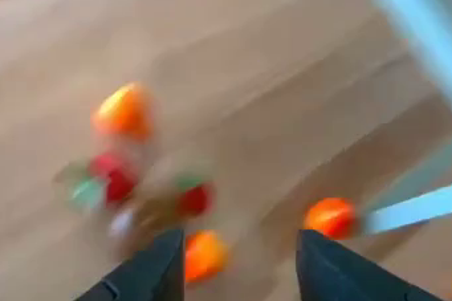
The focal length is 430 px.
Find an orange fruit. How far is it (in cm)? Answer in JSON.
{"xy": [330, 218], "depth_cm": 29.8}
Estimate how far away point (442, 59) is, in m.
0.200
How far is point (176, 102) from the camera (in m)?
0.322
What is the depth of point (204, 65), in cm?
33.7
